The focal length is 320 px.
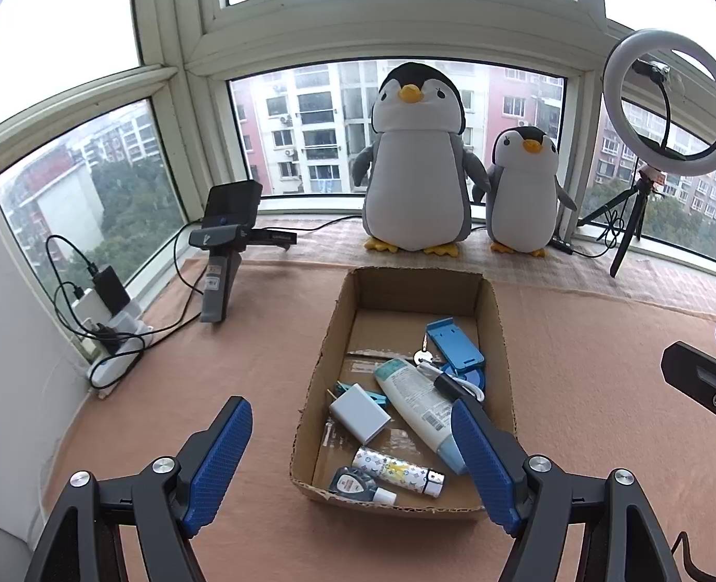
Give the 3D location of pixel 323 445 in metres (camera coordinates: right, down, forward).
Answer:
(-0.031, 0.141, 0.268)

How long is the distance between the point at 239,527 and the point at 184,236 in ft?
1.937

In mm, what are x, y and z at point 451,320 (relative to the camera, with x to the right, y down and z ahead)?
(110, 33, 362)

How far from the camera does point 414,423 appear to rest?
26.5cm

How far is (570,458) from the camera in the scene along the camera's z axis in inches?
9.27

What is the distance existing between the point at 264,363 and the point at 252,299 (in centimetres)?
12.7

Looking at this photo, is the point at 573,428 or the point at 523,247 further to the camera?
the point at 523,247

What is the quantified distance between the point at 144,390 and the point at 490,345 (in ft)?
1.383

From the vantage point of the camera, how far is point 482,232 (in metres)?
0.582

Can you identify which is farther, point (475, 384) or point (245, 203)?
point (245, 203)

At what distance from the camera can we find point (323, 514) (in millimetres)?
220

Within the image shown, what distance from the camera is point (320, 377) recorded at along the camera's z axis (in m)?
0.277

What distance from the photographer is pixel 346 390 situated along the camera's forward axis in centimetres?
30.0

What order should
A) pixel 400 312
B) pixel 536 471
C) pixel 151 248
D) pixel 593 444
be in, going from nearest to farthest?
pixel 536 471
pixel 593 444
pixel 400 312
pixel 151 248

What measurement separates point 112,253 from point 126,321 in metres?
0.239

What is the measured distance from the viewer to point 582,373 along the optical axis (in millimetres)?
313

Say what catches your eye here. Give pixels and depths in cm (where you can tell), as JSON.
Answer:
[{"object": "white cap", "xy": [384, 496], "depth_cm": 21.5}, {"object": "white square wall charger", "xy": [359, 412], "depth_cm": 26.9}, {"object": "salmon-pink felt mat", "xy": [591, 344], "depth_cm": 34.6}, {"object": "bright blue plastic phone stand", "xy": [454, 345], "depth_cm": 33.3}, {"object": "pale-blue cap", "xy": [452, 456]}, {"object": "silver key", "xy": [423, 355], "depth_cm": 33.4}]

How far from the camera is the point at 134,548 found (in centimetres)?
17.2
